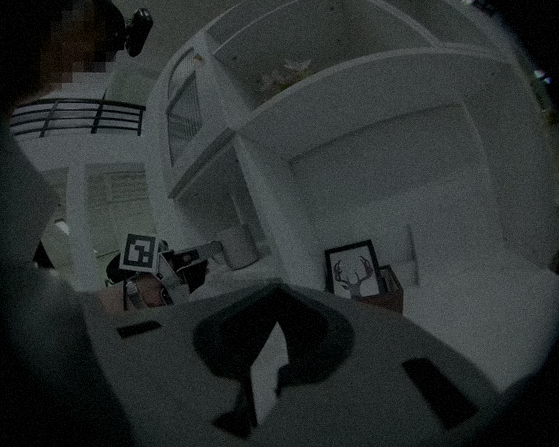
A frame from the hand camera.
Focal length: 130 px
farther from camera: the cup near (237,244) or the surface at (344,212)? The surface at (344,212).
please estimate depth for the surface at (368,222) ~34.8 cm.
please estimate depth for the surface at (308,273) ~28.1 cm.
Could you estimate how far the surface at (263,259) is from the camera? ~30.1 cm.
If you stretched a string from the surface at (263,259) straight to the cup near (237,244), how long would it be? ~7.0 cm.
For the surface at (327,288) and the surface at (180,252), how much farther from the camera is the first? ~15.1 cm.
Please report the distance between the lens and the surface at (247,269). ~27.1 cm.
